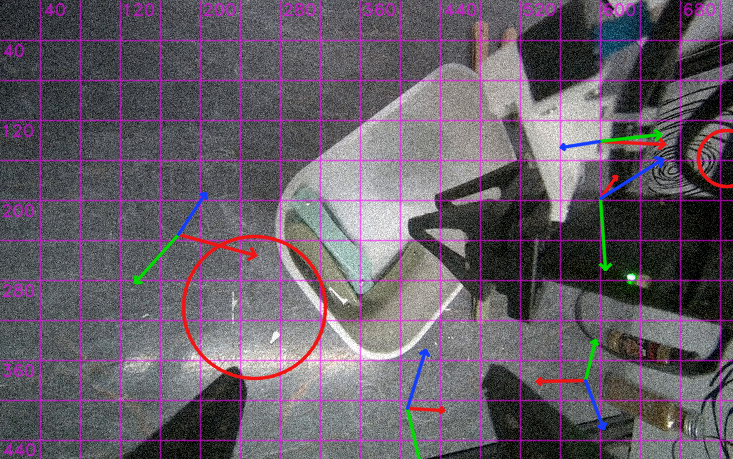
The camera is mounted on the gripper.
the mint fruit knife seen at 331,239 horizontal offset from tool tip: Left: 2.8 centimetres.
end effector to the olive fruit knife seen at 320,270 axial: 12.6 centimetres.
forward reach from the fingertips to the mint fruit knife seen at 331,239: 14.1 centimetres.
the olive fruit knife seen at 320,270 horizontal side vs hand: Left.
